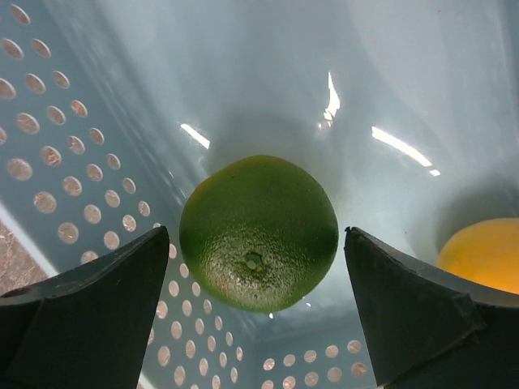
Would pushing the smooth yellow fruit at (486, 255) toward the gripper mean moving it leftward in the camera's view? yes
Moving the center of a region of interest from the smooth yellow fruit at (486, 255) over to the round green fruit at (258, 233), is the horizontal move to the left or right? left
